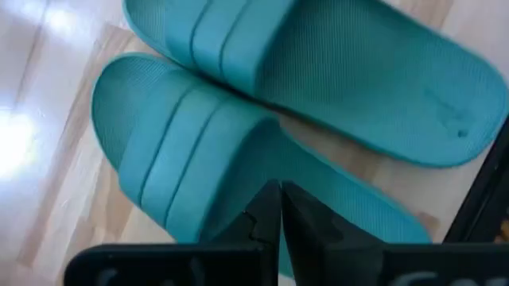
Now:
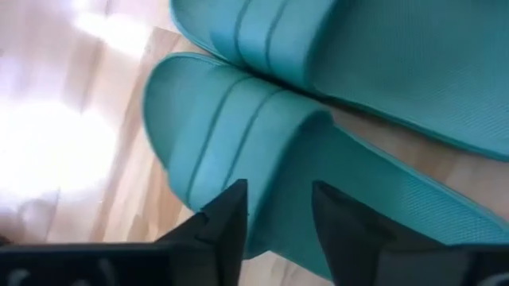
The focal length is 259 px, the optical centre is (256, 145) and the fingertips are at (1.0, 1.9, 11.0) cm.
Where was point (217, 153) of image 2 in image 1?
[171, 154]
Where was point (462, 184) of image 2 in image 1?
[384, 184]
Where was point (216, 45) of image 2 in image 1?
[171, 49]
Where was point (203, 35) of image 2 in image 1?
[158, 38]
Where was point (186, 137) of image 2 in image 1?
[139, 139]
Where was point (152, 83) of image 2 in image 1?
[102, 81]
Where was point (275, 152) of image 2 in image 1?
[228, 155]
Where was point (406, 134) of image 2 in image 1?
[340, 140]
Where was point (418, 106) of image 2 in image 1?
[354, 117]
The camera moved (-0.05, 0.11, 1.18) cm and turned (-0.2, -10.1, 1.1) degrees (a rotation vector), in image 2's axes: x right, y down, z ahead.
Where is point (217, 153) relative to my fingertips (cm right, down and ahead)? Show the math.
Match in image 1: (171, 154)
Lens distortion: small
Corrected for the turn = (171, 154) rotated by (0.2, 10.1, -1.1) degrees = (219, 154)
Parallax in x = 219 - 217 = 2 px, too small to triangulate
Depth ≈ 15.4 cm
Right of the camera = (x - centre x) · depth / focal length = (217 - 256) · 15.4 / 259 = -2.3 cm
Down from the camera = (y - centre y) · depth / focal length = (153 - 145) · 15.4 / 259 = 0.5 cm
From the fingertips = (right, down, depth) - fingertips = (-2.3, 0.5, 15.4) - (1.0, 1.9, 11.0) = (-3.3, -1.4, 4.4) cm
Would the fingertips close on that exact spot? no
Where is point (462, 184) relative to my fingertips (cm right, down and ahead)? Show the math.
Match in image 1: (384, 184)
Lens distortion: small, but the shift is too small to rely on once the turn is undone
Depth ≈ 16.7 cm
Right of the camera ≈ 13.5 cm
Down from the camera ≈ 2.6 cm
From the fingertips = (right, down, depth) - fingertips = (13.5, 2.6, 16.7) - (1.0, 1.9, 11.0) = (12.5, 0.7, 5.7) cm
Would the fingertips close on that exact spot? no
